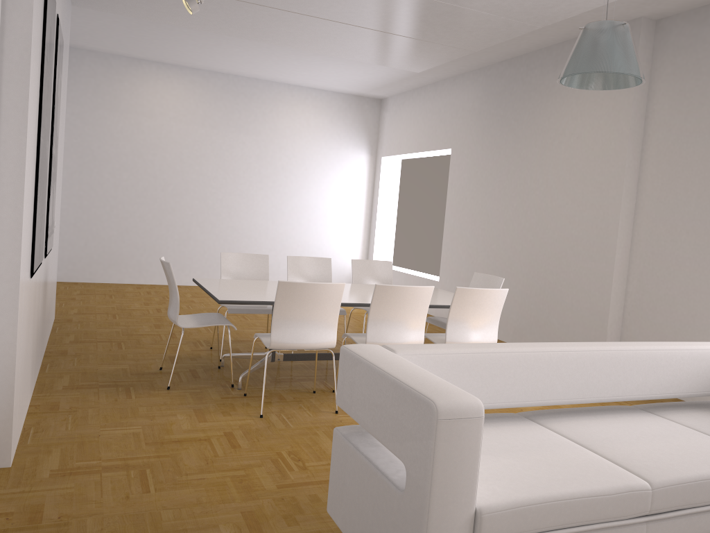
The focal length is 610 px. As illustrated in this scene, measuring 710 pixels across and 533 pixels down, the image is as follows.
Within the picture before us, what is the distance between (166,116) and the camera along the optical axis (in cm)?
973

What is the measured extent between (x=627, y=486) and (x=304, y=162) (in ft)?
29.6

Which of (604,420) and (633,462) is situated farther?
(604,420)

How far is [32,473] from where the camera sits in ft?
9.89

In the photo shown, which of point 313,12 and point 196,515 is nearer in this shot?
point 196,515

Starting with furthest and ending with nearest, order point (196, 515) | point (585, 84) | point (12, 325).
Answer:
point (585, 84)
point (12, 325)
point (196, 515)

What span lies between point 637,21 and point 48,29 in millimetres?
5154

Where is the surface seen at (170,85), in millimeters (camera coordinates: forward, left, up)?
(9700, 2916, 2647)

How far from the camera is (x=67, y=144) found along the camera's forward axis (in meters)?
9.21

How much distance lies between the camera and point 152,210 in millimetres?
9775

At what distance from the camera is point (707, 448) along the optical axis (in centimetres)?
263

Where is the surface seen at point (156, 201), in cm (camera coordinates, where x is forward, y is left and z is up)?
(978, 316, 83)

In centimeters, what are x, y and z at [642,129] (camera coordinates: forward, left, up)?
(599, -280, 121)

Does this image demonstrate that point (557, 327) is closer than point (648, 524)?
No

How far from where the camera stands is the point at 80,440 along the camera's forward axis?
11.4 feet

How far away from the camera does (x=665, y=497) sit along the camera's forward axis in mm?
2262

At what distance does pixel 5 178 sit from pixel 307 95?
805 centimetres

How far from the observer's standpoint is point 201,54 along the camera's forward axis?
887 centimetres

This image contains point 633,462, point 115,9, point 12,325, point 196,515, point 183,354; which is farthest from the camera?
point 115,9

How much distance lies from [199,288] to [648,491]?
27.8 ft

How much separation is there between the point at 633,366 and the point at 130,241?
830 centimetres

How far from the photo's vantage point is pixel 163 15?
6535mm

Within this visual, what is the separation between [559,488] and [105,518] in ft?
6.22
